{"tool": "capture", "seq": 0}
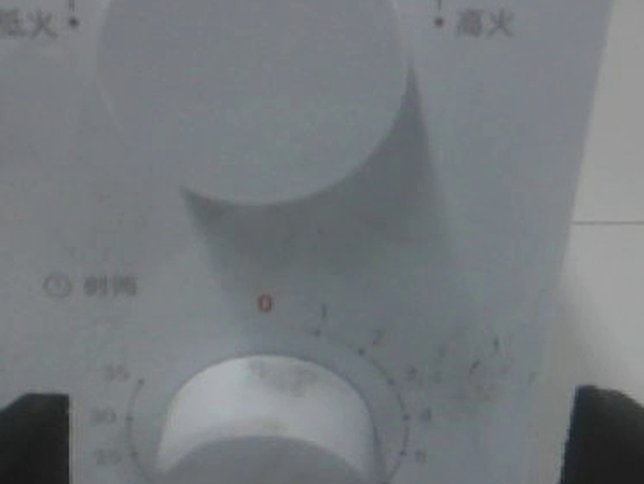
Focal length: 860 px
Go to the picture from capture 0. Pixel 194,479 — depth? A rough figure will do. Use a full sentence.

From the look of it, pixel 194,479 is 13 cm from the camera.

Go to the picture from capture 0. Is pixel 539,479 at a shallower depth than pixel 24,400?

no

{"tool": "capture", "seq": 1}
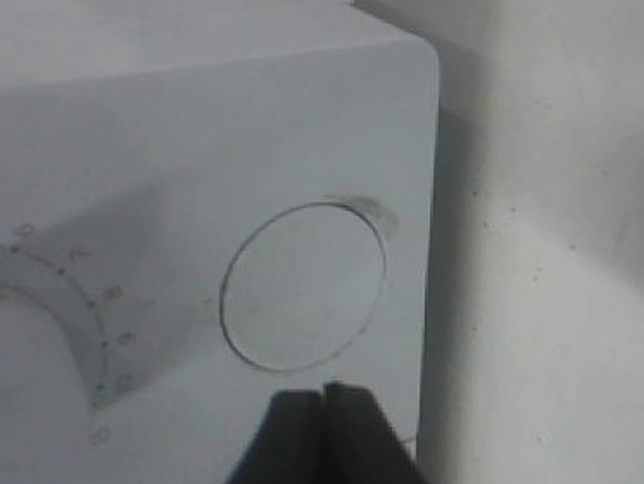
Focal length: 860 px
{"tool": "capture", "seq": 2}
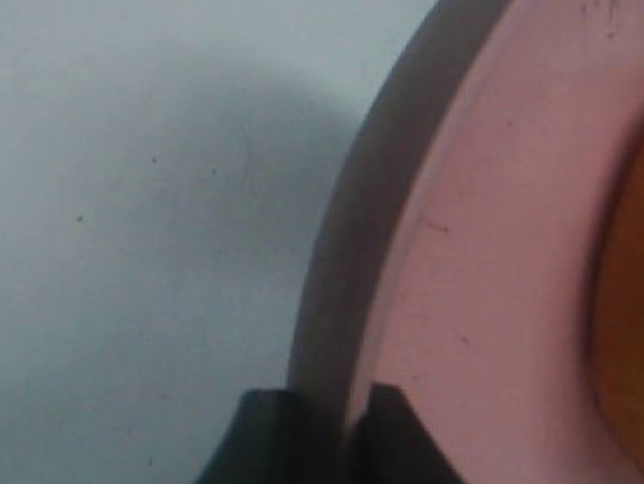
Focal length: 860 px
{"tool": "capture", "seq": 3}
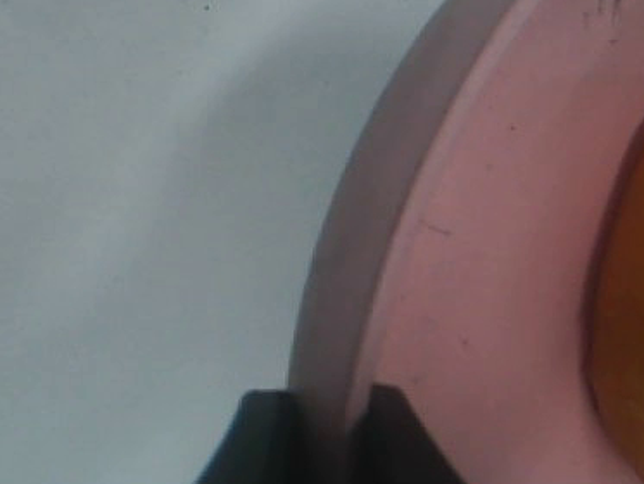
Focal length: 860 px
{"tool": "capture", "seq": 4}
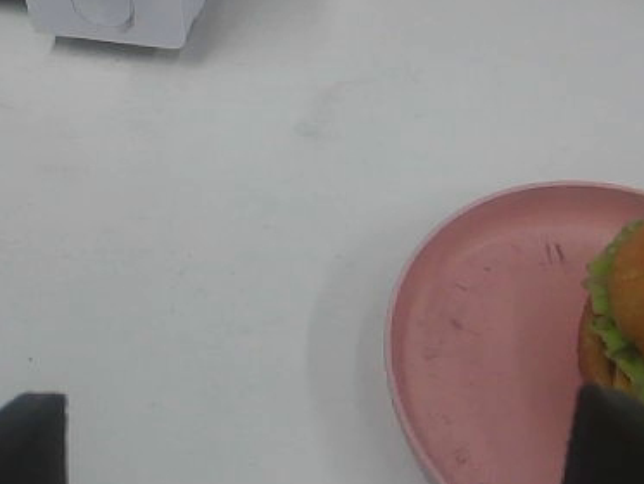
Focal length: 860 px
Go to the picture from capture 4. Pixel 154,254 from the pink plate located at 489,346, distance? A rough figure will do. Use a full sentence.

The 3D distance between pixel 154,254 and the pink plate located at 489,346 comes to 17 cm.

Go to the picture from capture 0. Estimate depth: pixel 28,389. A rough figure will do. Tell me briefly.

Along the camera's viewing axis, pixel 28,389 is 15 cm out.

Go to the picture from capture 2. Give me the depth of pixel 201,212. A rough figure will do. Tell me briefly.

Pixel 201,212 sits 32 cm from the camera.

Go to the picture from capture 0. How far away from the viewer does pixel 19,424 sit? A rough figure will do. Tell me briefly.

Pixel 19,424 sits 10 cm from the camera.

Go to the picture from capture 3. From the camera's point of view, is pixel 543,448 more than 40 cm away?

no

